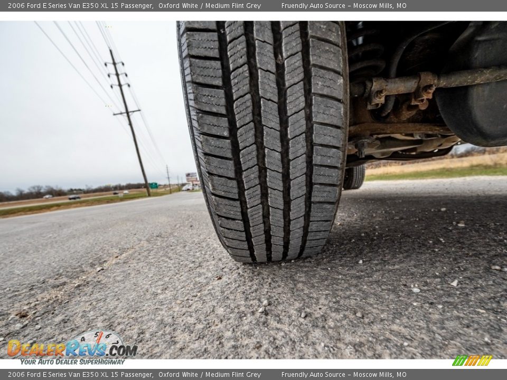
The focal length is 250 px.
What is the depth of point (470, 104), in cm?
42.5
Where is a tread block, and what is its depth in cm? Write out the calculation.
Position in the image: (210, 124)
Endpoints: (191, 118), (228, 129)
Apparent size = √((228 - 191)² + (129 - 118)²) = 39 px
Real size ≈ 5.3 cm
Distance = focal length · real size / apparent size = 250 · 5.3 / 39 = 34.0 cm
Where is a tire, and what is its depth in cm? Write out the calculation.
Position in the image: (266, 131)
Endpoints: (256, 21), (281, 259)
Apparent size = √((281 - 256)² + (259 - 21)²) = 239 px
Real size ≈ 34.1 cm
Distance = focal length · real size / apparent size = 250 · 34.1 / 239 = 35.7 cm
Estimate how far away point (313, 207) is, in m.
0.406
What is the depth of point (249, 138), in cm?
35.6
